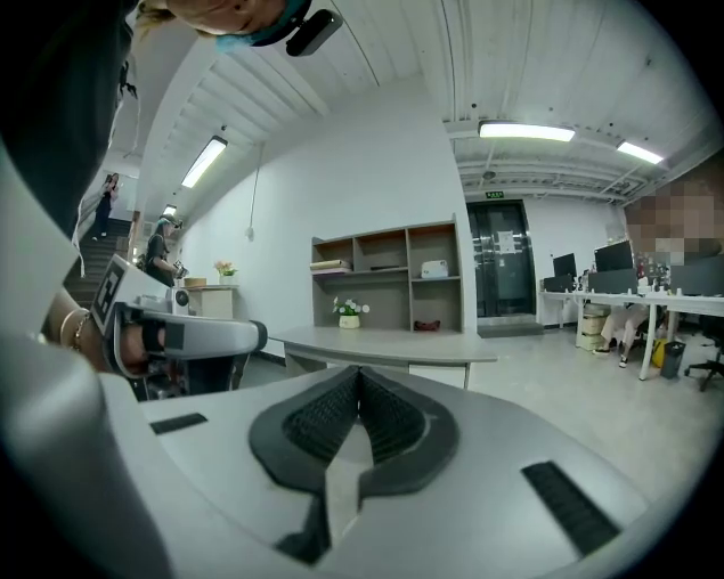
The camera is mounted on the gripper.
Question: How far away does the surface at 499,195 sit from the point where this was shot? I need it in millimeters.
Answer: 2254 millimetres

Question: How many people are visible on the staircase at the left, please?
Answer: One person

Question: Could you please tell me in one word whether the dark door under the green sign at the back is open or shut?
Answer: Shut

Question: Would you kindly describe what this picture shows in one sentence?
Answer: A fisheye view from a gripper with dark textured jaws shows a white-walled office with a grey shelved desk, computer workstations on the right, and several people, including one leaning in close at the top.

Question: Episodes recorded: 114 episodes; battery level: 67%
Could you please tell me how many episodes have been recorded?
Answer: 114 episodes have been recorded.

